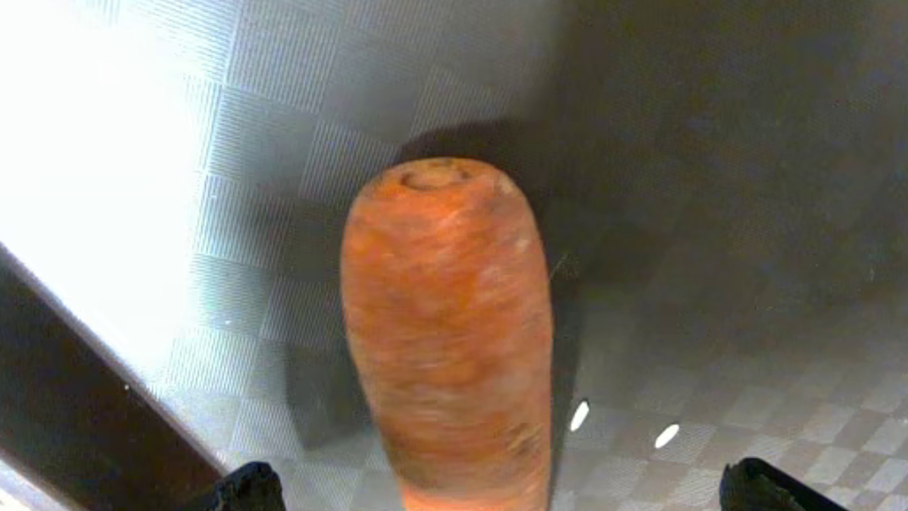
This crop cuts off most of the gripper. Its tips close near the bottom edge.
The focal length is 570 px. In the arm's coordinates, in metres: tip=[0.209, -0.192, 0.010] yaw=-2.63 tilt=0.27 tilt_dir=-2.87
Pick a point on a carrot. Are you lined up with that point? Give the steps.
Carrot: pixel (445, 277)
Spot straight below the gripper: (486, 477)
Gap right in the image ~ -0.005 m
Gap up in the image ~ 0.040 m
Image right, in the arm's axes = (cos(yaw), sin(yaw)) = (cos(-2.63), sin(-2.63)) = (-0.872, -0.490)
Image up, in the arm's axes = (-sin(yaw), cos(yaw)) = (0.490, -0.872)
Move = gap right * image right + gap up * image up = -0.005 * (-0.872, -0.490) + 0.040 * (0.490, -0.872) = (0.024, -0.032) m
Goal = tip + move = (0.209, -0.192) + (0.024, -0.032) = (0.233, -0.224) m
Length of the move = sqrt(0.024**2 + (-0.032)**2) = 0.040 m
Lined up (within 0.02 m)? 0.040 >= 0.02, so no
